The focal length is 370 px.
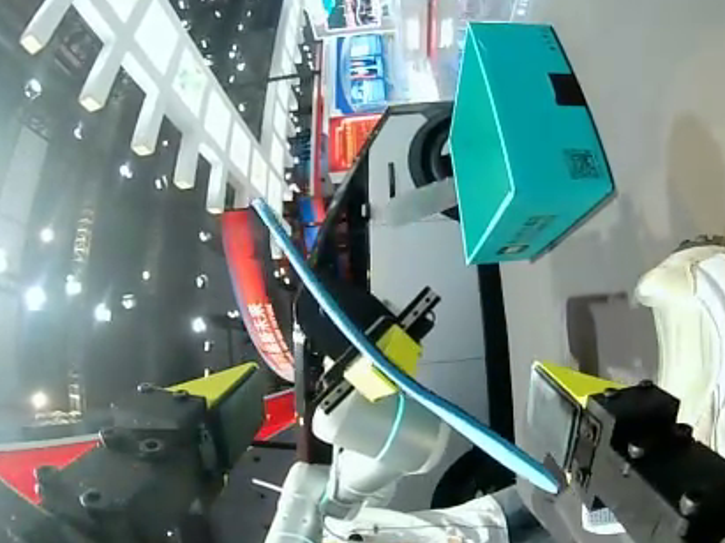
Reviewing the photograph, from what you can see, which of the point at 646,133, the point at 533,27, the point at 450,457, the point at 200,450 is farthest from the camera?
the point at 450,457

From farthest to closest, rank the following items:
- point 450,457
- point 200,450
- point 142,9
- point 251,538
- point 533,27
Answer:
point 251,538
point 142,9
point 450,457
point 533,27
point 200,450

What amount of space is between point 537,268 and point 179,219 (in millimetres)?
6577

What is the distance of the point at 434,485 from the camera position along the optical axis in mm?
2332

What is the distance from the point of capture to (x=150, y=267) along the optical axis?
5552mm

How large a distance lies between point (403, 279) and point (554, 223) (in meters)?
2.276

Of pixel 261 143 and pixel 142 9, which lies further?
pixel 261 143

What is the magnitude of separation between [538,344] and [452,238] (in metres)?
2.160

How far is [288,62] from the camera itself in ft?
24.523

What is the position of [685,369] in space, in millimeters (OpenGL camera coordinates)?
(228, -79, -188)

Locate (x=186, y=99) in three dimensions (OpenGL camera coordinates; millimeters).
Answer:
(-3389, 3109, -5935)

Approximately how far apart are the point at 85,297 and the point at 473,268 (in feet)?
17.363

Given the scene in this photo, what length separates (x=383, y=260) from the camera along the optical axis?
2799mm

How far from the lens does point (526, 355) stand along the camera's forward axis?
798 mm

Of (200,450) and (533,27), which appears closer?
(200,450)

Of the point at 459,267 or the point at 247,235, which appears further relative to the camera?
the point at 247,235

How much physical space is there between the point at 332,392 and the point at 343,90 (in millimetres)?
7697

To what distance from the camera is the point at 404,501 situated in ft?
7.629

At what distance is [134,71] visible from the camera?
483.7 centimetres

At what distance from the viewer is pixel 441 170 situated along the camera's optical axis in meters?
2.943

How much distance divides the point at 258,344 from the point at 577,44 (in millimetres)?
6723

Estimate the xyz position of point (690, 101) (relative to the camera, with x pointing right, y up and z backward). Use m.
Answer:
(0.287, 0.144, -0.208)

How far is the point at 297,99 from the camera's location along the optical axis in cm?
767.0
